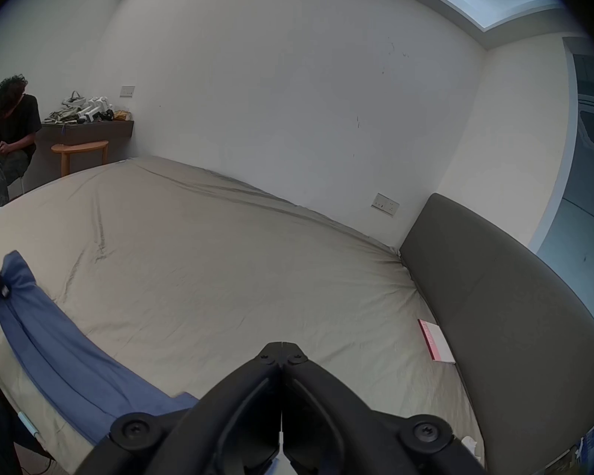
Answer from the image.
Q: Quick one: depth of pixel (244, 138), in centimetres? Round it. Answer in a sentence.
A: Relative to the camera, pixel (244, 138) sits at a depth of 124 cm.
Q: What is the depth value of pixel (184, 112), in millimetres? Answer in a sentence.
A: Relative to the camera, pixel (184, 112) sits at a depth of 1178 mm.
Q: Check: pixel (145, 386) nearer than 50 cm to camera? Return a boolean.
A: true
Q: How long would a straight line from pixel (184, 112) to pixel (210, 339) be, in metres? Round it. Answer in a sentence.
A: The distance separating pixel (184, 112) and pixel (210, 339) is roughly 1.49 m.
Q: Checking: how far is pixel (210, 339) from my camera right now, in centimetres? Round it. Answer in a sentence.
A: The range from the camera to pixel (210, 339) is 38 cm.
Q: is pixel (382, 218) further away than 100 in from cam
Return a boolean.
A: false
